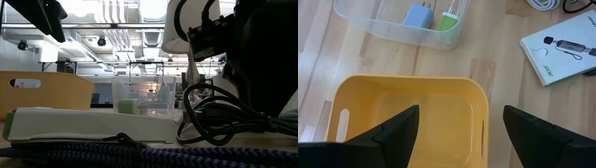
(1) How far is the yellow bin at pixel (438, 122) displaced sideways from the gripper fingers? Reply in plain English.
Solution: Just about 28 millimeters to the left.
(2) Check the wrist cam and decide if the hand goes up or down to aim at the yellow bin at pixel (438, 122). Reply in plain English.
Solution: Needs to go down.
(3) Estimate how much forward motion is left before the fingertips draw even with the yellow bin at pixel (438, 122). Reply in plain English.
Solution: 123 millimeters ahead.
